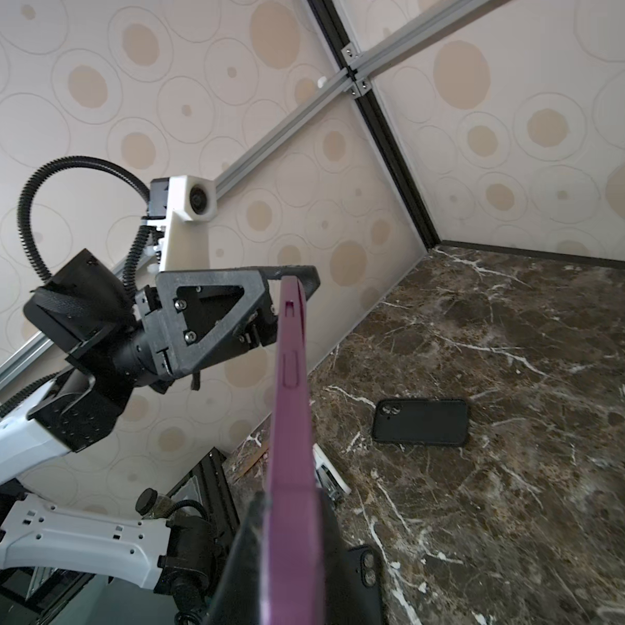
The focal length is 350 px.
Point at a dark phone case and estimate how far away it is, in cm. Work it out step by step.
Position in the image: (424, 422)
Opposite edges: (373, 421), (468, 422)
Size in the image = √((468 − 373)² + (422 − 421)²) = 95 px
Physical size ≈ 14.8 cm
Depth = focal length × physical size ÷ size in the image = 350 × 14.8 ÷ 95 = 54.5 cm
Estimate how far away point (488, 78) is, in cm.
54.5
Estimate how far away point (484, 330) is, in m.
0.602
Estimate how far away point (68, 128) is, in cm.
58.1
